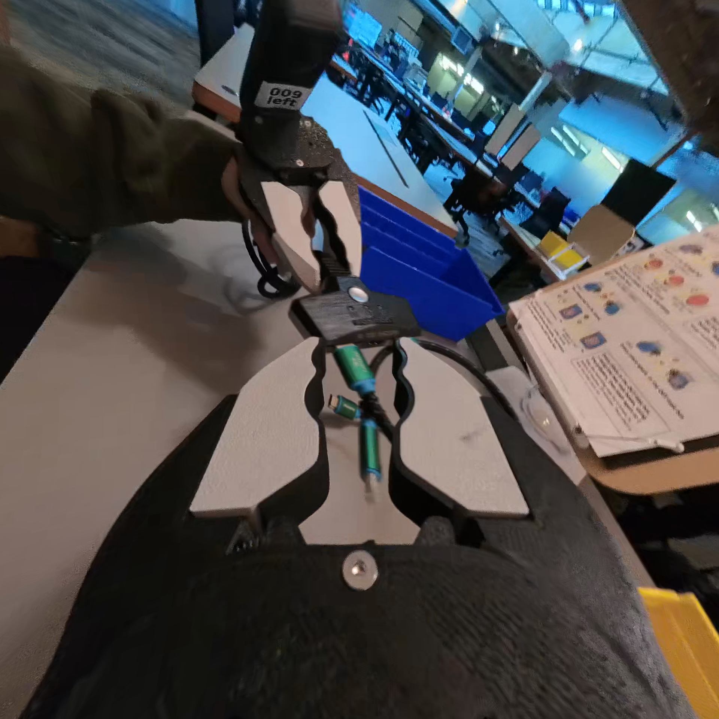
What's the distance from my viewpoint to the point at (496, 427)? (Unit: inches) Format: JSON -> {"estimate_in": 3.3}
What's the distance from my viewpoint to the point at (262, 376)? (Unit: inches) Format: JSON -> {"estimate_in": 4.0}
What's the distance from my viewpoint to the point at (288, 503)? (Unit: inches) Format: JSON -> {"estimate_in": 2.7}
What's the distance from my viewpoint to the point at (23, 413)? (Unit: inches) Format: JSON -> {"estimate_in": 8.0}
